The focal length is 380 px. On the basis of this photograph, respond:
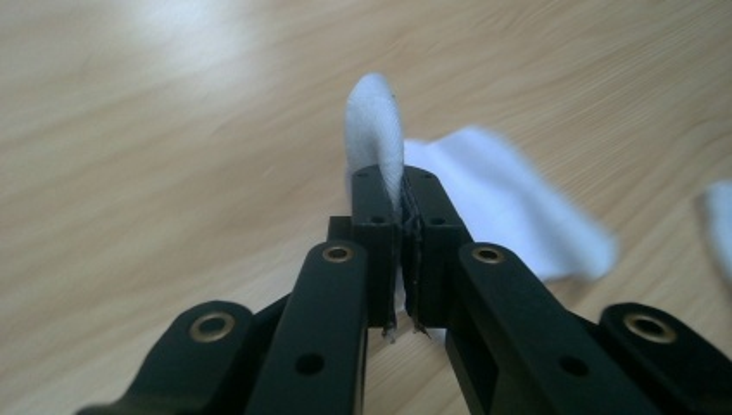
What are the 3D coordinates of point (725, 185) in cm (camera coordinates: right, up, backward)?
(21.1, 1.3, -21.8)

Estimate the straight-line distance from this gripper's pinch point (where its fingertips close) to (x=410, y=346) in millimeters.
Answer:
72

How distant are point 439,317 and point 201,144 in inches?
6.15

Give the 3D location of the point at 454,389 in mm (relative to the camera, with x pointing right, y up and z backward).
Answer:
(35, -73, -149)

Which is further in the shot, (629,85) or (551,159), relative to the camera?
(629,85)

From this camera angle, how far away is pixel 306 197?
0.183m

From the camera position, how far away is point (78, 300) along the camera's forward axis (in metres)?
0.149

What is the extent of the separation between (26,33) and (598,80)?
0.354m

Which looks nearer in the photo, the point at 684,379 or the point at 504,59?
the point at 684,379

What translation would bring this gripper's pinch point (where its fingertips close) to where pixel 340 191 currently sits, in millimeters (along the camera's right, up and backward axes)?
(-22, 10, -76)

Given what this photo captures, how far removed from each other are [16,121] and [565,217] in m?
0.281

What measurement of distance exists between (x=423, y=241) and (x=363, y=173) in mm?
36

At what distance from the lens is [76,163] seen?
177 mm

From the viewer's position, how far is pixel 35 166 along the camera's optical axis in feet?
0.570

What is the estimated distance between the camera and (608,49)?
0.273 m

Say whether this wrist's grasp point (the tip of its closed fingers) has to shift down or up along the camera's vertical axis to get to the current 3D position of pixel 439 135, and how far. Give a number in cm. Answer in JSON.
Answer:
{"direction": "up", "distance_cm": 4.3}

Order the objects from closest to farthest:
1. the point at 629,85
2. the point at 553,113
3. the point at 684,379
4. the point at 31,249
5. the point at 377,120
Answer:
1. the point at 684,379
2. the point at 377,120
3. the point at 31,249
4. the point at 553,113
5. the point at 629,85

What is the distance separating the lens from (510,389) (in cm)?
5.6

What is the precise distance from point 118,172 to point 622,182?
267mm

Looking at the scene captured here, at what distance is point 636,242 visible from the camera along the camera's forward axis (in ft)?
0.638

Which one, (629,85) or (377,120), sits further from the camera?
(629,85)

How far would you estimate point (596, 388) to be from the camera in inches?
1.86

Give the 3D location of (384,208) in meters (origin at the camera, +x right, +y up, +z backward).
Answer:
(0.004, 0.000, -0.090)

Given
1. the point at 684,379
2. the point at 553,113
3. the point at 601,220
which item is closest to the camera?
the point at 684,379

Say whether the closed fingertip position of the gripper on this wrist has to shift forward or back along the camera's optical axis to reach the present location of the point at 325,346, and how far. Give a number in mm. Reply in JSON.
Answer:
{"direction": "back", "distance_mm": 57}

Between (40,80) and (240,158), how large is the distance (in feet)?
0.386

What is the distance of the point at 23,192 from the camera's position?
167 mm
